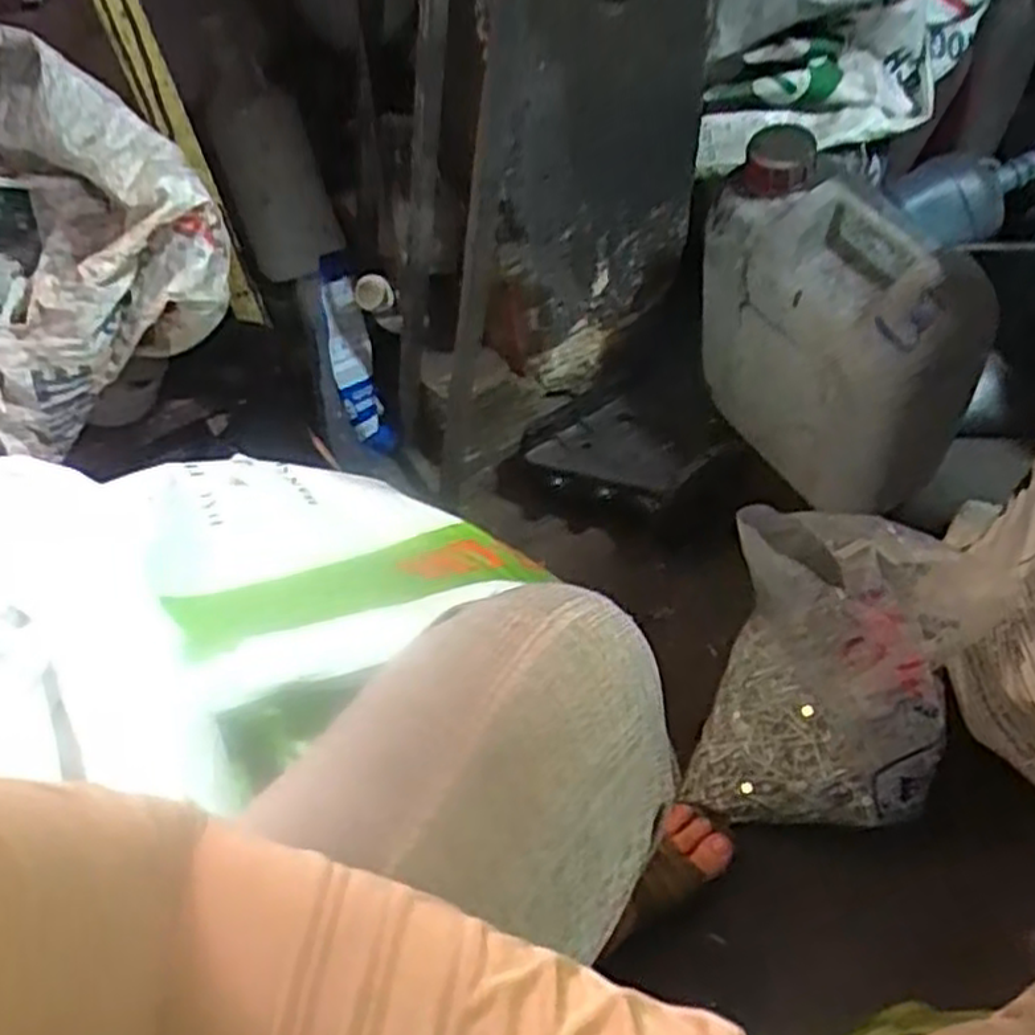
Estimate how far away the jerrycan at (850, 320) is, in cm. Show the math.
Opposite edges: (705, 221), (961, 421)
Real span ≈ 28.3 cm
Span in pixels = sqrt((961 - 705)^2 + (421 - 221)^2) = 325 px
Focal length ≈ 920 px
Depth = focal length * real span / span in pixels = 920 * 28.3 / 325 = 80.1 cm
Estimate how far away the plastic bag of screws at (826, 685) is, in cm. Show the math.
Opposite edges: (881, 517), (819, 822)
Real span ≈ 23.6 cm
Span in pixels = sqrt((881 - 819)^2 + (822 - 517)^2) = 311 px
Depth = focal length * real span / span in pixels = 920 * 23.6 / 311 = 69.8 cm
